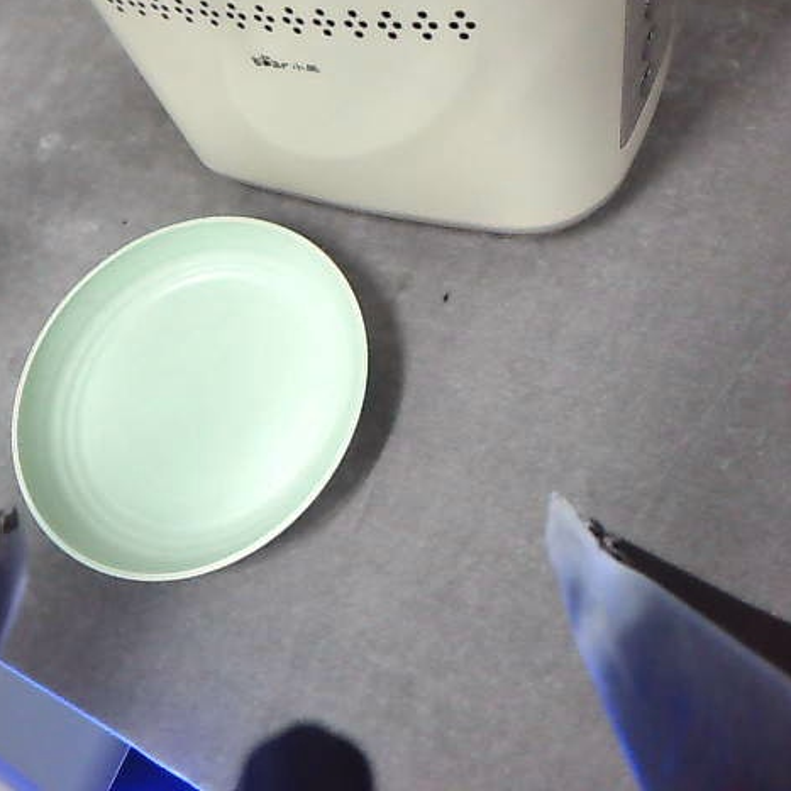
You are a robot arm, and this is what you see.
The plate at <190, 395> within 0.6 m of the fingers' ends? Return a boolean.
True
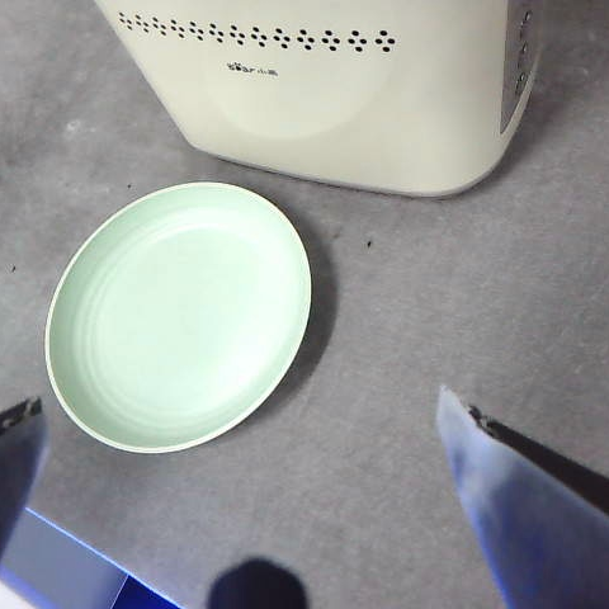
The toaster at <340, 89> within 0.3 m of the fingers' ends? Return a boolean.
True
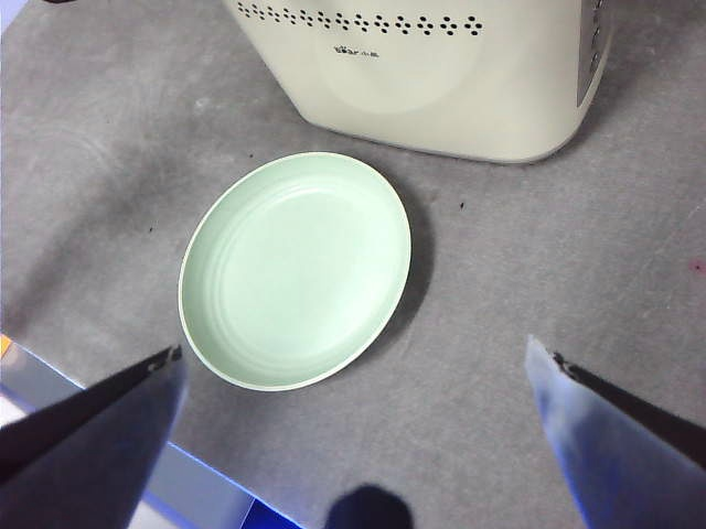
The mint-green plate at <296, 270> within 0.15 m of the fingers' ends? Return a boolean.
False
